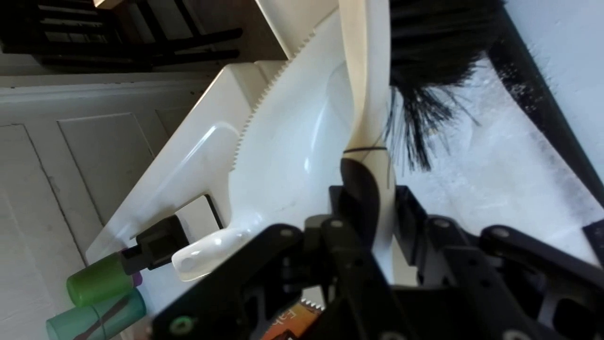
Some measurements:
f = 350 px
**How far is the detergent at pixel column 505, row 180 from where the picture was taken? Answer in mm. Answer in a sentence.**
It's about 205 mm away.

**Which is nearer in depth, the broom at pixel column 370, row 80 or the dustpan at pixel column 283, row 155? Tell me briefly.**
Closer: the broom

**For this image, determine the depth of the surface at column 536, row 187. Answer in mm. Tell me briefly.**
Around 196 mm.

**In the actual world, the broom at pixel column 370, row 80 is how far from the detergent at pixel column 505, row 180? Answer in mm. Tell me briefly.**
approx 117 mm

